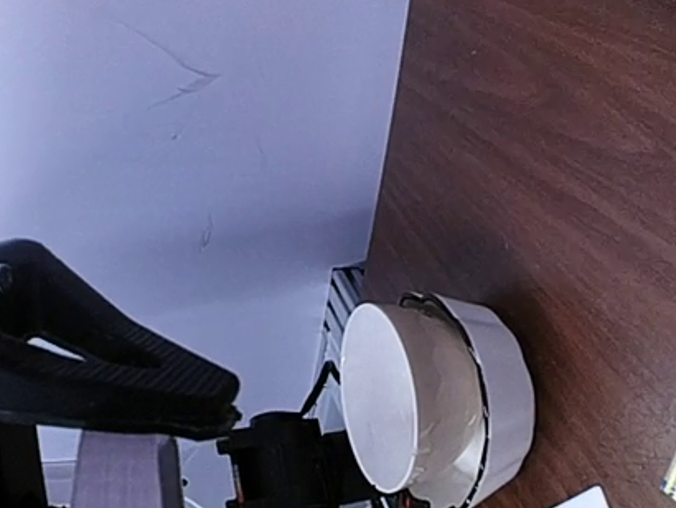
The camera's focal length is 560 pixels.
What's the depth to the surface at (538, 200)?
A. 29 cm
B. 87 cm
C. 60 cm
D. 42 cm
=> A.
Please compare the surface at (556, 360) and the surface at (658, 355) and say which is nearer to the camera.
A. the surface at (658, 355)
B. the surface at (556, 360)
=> A.
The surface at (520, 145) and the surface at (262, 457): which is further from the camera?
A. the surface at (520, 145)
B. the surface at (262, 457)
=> B.
